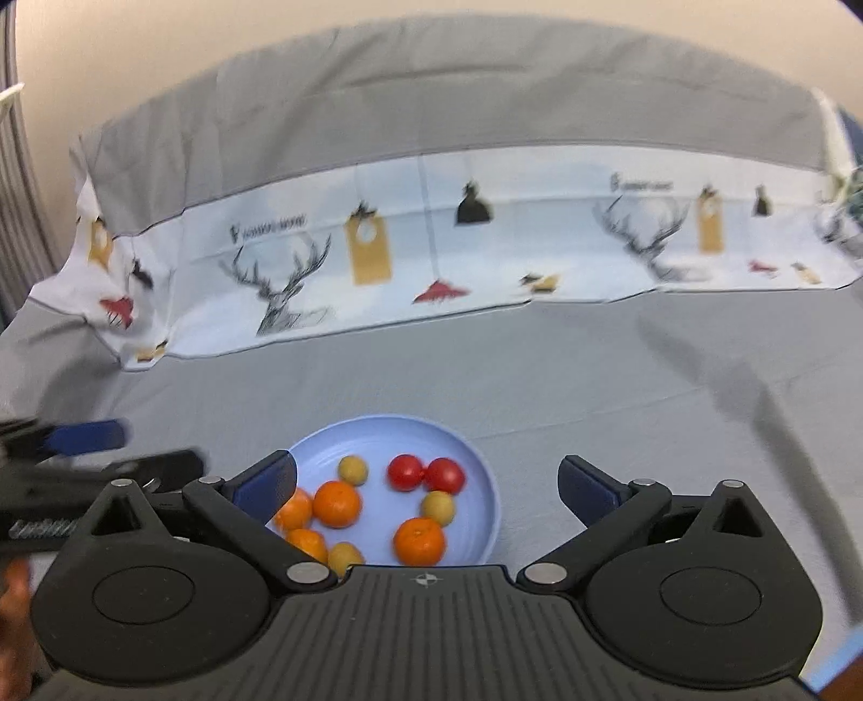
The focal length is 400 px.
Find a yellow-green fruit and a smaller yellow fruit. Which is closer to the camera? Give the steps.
Yellow-green fruit: at (351, 466), depth ≈ 33.4 cm
Smaller yellow fruit: at (438, 504), depth ≈ 29.2 cm
Depths: 29.2 < 33.4
Answer: smaller yellow fruit
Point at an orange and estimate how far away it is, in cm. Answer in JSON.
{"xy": [418, 541], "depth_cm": 26.3}
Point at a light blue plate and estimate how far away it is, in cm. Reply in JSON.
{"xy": [376, 439], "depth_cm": 37.0}
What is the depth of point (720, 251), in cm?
60.2
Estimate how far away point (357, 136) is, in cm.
53.8
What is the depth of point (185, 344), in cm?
54.1
